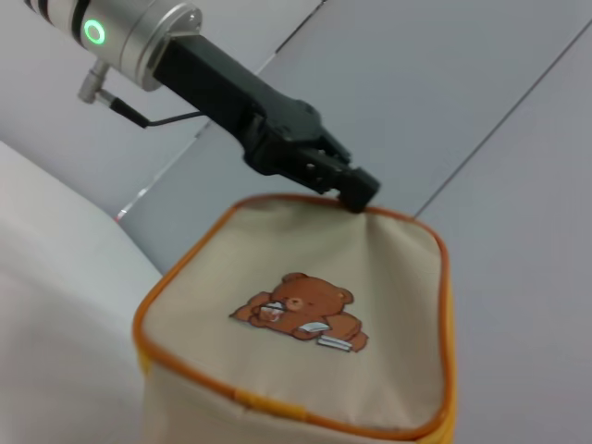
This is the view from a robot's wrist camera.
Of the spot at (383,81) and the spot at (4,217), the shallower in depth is the spot at (4,217).
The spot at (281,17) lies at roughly 873 millimetres from the camera.
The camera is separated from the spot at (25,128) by 758 millimetres.
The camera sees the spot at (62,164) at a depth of 817 millimetres.
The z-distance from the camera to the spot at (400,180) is 722 millimetres.
